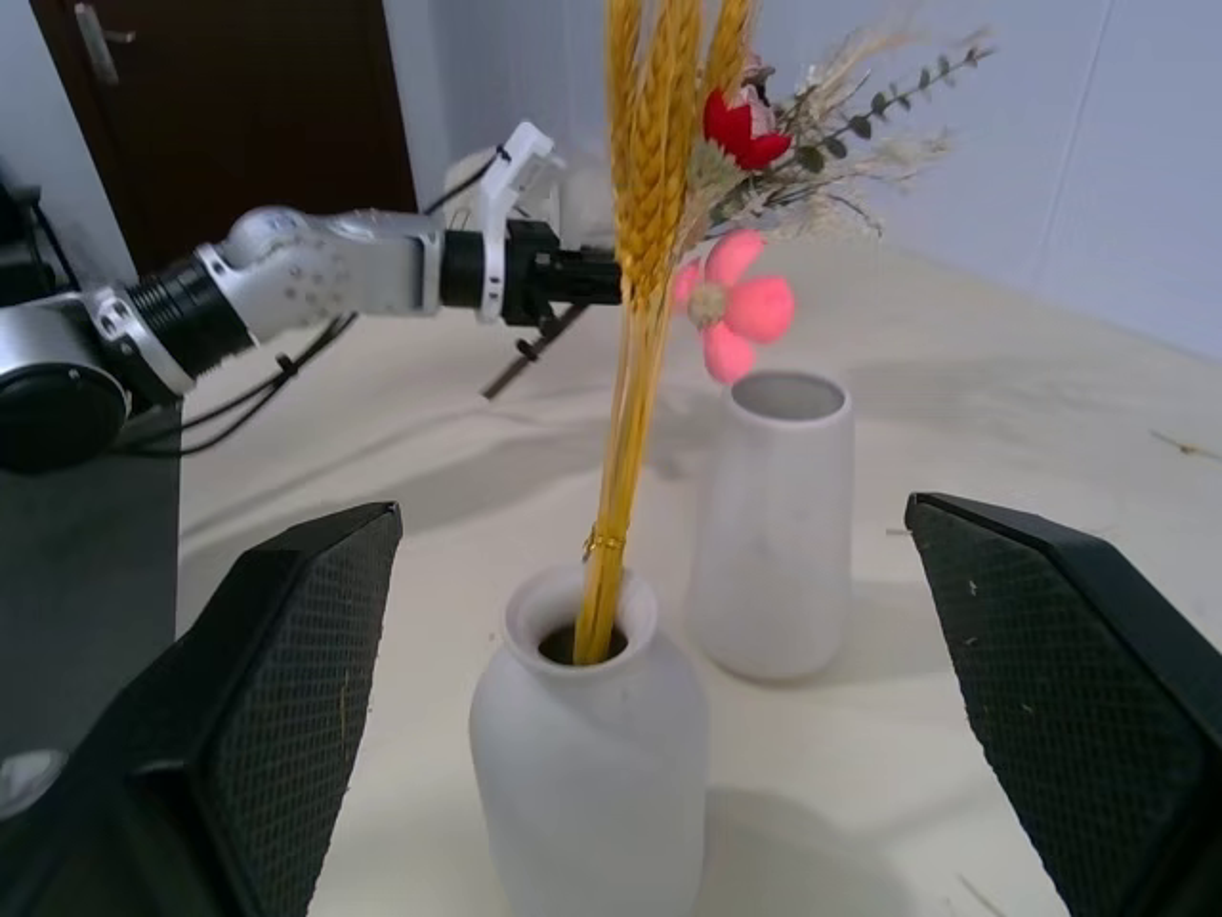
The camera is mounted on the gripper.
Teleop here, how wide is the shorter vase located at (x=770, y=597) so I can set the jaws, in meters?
0.064
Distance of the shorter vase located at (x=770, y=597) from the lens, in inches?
12.7
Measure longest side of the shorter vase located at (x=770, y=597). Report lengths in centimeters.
13.9
